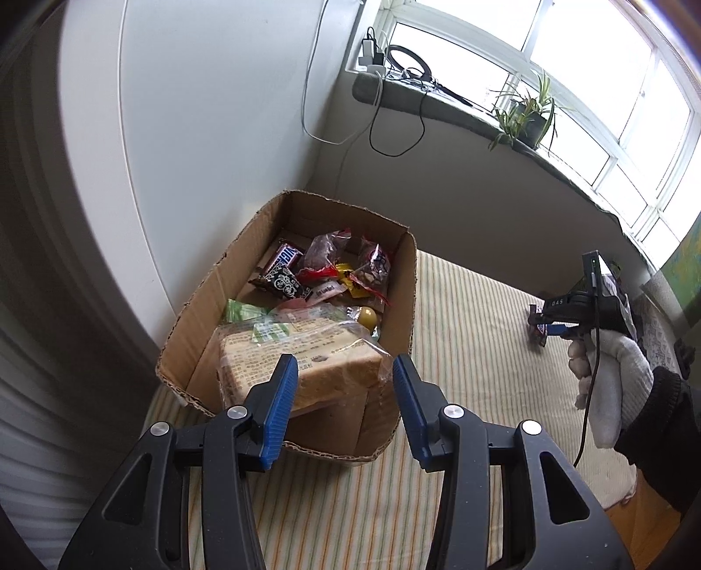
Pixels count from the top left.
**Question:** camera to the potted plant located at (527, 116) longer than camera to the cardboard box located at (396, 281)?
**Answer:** Yep

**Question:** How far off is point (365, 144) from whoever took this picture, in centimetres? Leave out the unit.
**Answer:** 61.7

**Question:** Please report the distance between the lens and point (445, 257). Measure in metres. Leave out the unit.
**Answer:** 0.833

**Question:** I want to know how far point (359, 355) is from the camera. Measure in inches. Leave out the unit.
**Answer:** 7.1

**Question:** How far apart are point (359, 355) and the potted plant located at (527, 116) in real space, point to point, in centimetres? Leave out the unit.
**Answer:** 72.9

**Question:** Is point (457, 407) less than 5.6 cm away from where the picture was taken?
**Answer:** Nope

